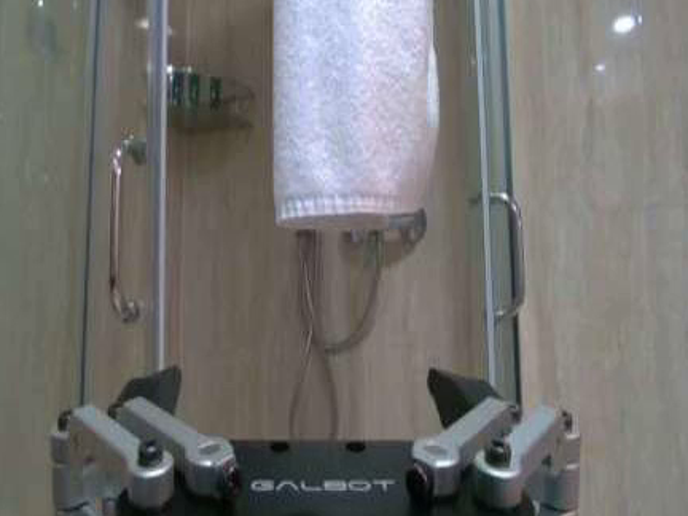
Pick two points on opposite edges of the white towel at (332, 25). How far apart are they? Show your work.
Real size: about 15.5 cm
Opposite edges: (274, 25), (432, 25)
Size in pixels = 432 - 274 = 158 px
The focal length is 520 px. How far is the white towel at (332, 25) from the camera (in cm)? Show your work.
Distance = focal length * real size / size in pixels = 520 * 15.5 / 158 = 51.0 cm
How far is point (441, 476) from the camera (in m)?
0.117
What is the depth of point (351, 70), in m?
0.477
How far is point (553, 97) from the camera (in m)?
1.144
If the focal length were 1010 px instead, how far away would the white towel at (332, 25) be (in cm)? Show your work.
Distance = focal length * real size / size in pixels = 1010 * 15.5 / 158 = 99.1 cm
